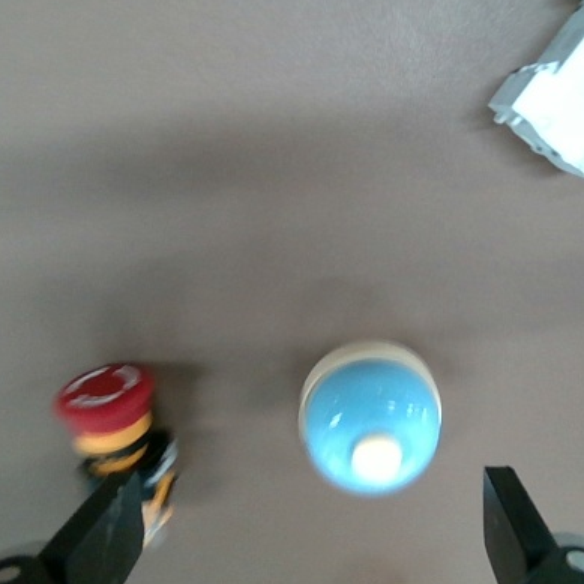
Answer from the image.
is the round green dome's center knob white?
the knob is white, but the dome is blue
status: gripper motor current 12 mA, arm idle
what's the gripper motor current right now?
12 mA
Figure out whether the bell at (371,416) lies left or right of the hand. Tell me briefly.
Right, that's it.
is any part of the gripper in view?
yes, both finger tips
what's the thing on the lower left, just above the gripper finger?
a push button switch, likely an emergency stop
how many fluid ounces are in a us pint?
there are 16 us fluid ounces in a us pint.
